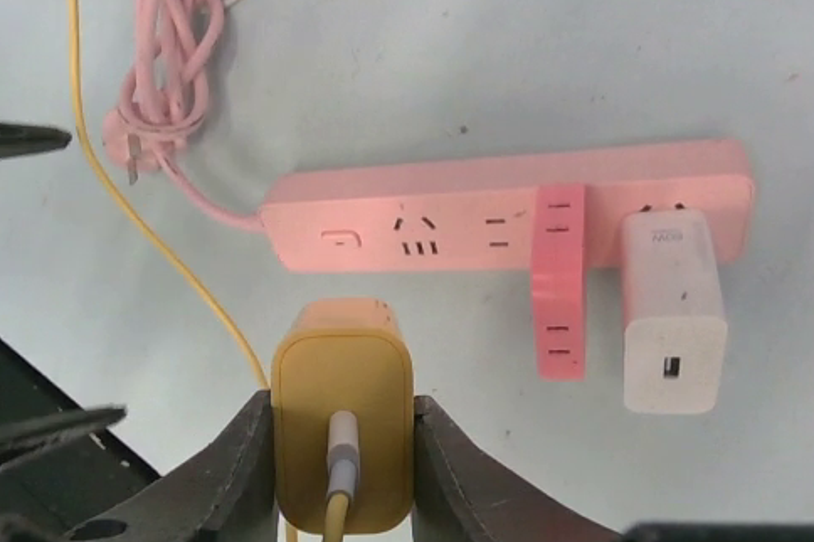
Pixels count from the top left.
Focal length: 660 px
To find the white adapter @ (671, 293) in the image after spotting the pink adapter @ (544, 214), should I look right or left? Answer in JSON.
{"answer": "right"}

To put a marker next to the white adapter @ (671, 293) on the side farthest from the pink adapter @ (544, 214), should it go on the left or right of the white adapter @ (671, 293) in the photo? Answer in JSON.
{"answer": "right"}

